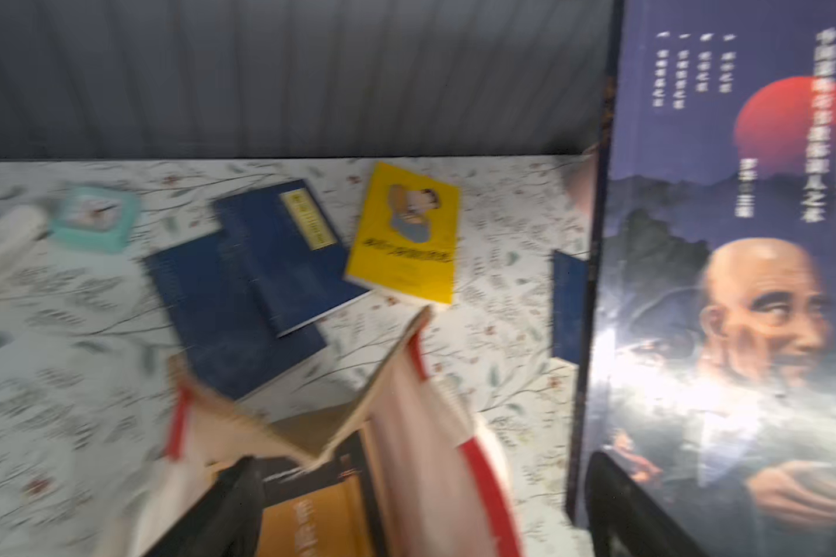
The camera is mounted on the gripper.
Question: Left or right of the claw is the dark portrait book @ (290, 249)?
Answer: Going by the photo, left.

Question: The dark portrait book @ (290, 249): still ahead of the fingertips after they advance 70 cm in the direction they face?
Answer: no

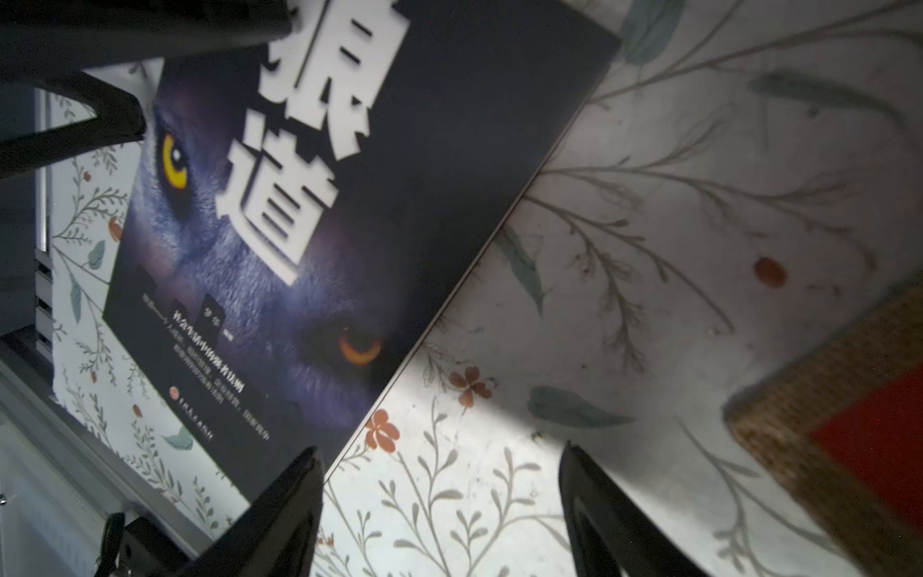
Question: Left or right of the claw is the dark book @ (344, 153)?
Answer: Going by the photo, left.

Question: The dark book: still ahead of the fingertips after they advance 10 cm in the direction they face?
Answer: no

